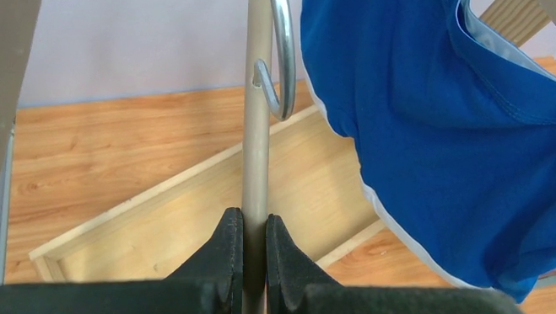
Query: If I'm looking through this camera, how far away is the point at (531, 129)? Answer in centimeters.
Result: 21cm
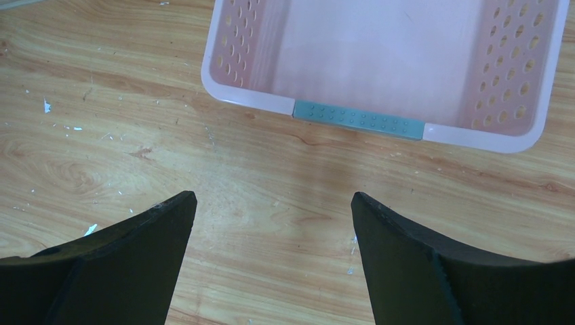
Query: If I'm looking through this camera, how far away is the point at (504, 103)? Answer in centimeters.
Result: 20cm
